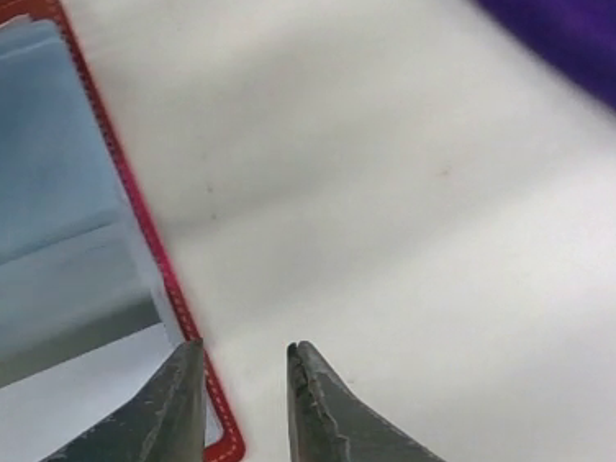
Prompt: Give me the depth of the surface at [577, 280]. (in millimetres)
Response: The depth is 247 millimetres.

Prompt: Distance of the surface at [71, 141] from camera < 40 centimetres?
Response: yep

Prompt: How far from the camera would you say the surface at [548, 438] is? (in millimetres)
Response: It's 240 millimetres away.

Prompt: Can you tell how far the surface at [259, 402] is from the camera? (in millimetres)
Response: Estimated at 221 millimetres.

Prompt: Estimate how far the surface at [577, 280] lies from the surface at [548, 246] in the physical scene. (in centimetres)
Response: Somewhere around 1.6 centimetres.

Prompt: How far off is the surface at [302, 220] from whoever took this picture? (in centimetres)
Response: I'd estimate 22.9 centimetres.

